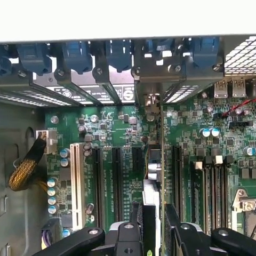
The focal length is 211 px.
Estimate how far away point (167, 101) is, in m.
0.190
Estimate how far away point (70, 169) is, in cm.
21.4
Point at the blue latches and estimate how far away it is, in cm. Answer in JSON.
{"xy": [77, 55], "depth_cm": 9.6}
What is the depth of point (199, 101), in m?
0.218
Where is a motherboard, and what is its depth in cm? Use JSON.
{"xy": [231, 133], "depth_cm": 21.9}
